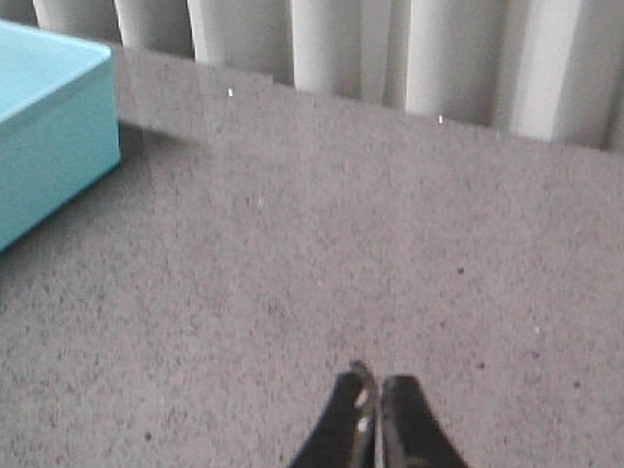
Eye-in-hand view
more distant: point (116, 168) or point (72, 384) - Point (116, 168).
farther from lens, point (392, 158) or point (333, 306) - Point (392, 158).
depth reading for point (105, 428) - 44.3cm.
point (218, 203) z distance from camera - 60.8cm.
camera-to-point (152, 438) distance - 43.5cm.
